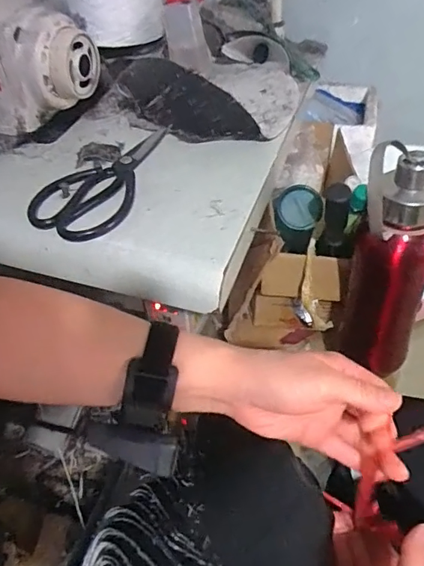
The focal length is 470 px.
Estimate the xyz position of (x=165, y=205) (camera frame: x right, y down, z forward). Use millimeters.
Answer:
(-45, -74, 448)

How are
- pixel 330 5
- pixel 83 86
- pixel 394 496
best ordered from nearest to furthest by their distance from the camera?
pixel 394 496, pixel 83 86, pixel 330 5

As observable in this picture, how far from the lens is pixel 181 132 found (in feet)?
1.685

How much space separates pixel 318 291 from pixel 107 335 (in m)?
0.311

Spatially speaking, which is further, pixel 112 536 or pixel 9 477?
pixel 9 477

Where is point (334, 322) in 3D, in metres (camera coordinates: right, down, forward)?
(0.156, 0.050, 0.607)

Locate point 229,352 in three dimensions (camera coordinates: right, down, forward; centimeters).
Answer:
(1.2, 5.0, 34.4)

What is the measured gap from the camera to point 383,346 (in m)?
0.542

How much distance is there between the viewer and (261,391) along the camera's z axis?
1.101 feet

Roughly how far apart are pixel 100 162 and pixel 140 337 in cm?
23.6

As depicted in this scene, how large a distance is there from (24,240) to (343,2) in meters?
0.718

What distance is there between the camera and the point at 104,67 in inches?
24.43

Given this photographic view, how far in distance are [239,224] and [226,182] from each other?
6.6 centimetres

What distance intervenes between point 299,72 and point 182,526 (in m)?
0.546

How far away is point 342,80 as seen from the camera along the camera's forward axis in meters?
0.898

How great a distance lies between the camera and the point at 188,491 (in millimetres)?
391

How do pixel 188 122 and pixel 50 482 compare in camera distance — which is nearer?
pixel 188 122

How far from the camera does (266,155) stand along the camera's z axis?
49.6 centimetres

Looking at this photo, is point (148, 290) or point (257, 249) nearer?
point (148, 290)

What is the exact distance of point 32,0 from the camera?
48.7 centimetres

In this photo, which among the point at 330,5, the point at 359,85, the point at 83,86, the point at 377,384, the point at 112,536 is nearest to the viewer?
the point at 377,384

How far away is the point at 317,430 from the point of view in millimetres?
368

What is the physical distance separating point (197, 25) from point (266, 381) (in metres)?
0.460
